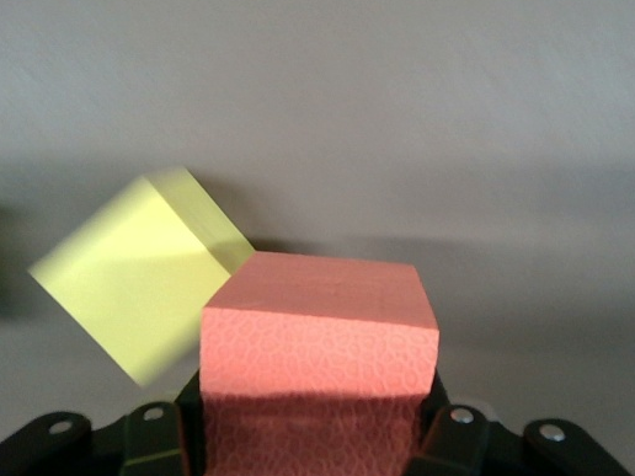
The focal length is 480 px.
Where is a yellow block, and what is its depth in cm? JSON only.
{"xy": [138, 272], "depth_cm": 19.5}
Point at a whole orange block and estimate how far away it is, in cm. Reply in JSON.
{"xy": [318, 360], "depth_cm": 11.9}
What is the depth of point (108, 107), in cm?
24.1
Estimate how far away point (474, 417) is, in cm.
11.3
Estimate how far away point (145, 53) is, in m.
0.24
